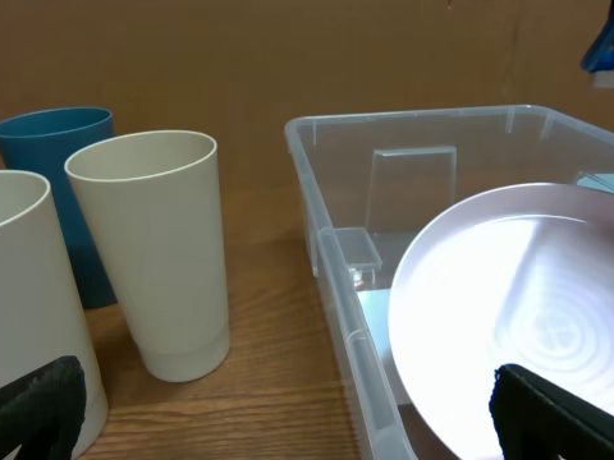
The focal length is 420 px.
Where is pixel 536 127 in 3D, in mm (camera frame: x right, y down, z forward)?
(246, -110, 452)

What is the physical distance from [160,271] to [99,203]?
0.173 feet

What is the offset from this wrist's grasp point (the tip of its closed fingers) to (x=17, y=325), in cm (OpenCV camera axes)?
(-13.1, 1.1, 9.3)

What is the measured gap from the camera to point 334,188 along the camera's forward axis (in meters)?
0.46

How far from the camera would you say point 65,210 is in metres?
0.32

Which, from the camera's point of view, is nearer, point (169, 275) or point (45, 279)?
point (45, 279)

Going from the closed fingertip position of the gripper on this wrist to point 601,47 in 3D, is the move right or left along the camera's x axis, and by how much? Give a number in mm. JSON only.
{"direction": "right", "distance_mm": 165}

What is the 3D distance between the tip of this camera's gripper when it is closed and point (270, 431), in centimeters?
20.1

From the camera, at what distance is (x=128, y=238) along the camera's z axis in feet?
0.76

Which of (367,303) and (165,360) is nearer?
(165,360)

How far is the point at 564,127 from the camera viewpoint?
433 mm

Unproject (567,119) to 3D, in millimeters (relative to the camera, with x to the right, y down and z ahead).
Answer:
(267, -114, 434)

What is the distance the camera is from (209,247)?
0.26 m

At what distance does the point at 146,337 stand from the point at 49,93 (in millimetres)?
409

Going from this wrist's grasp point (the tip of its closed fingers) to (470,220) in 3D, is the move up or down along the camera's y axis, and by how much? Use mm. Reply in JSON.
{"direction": "up", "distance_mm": 41}

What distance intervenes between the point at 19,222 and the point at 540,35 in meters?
0.65

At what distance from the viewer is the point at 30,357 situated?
198mm

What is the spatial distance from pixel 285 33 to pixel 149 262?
0.40 meters

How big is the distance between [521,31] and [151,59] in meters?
0.49

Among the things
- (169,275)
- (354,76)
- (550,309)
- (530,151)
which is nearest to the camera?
(169,275)

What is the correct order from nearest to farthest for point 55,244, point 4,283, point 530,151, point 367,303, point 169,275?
point 4,283 → point 55,244 → point 169,275 → point 367,303 → point 530,151

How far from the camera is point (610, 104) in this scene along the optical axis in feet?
2.09

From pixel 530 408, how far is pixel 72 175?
0.748 feet

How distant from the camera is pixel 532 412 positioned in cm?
8.1

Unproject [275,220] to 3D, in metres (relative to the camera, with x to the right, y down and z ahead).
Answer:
(-0.040, -0.012, 0.524)

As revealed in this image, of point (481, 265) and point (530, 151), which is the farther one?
point (530, 151)

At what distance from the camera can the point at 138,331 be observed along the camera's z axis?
0.28 metres
